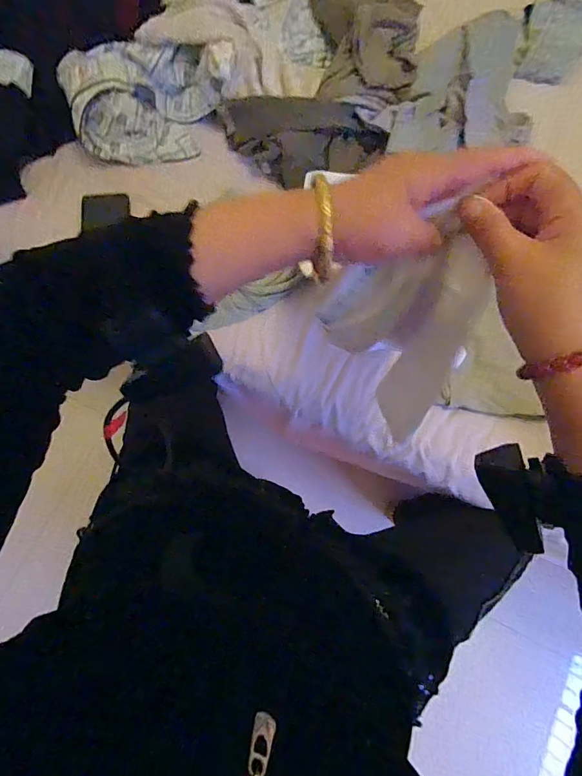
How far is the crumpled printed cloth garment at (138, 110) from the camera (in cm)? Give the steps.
Endpoints: (57, 80), (222, 80)
Real size ~ 27.0 cm
Apparent size = 222 - 57 = 165 px
Focal length ~ 410 px
Depth = focal length * real size / apparent size = 410 * 27.0 / 165 = 67.1 cm
